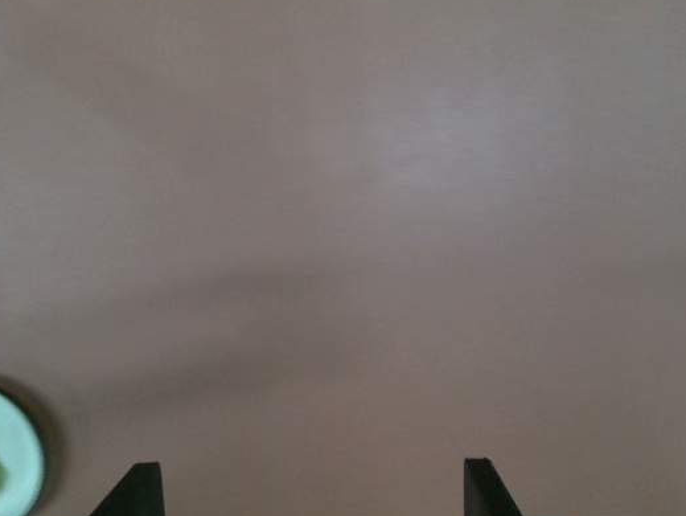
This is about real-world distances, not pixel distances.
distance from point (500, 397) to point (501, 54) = 0.398 m
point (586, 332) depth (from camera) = 0.606 m
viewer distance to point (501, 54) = 0.572 m
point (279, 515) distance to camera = 0.635 m
